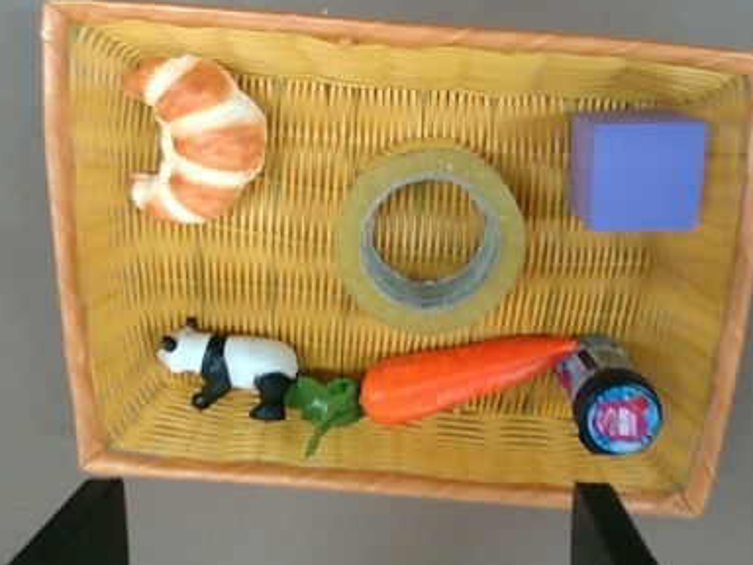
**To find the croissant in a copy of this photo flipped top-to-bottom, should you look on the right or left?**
Left.

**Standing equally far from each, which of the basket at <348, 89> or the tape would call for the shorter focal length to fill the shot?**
The basket.

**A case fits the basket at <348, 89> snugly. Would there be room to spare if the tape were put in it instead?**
Yes.

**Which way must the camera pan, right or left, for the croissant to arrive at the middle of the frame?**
Left.

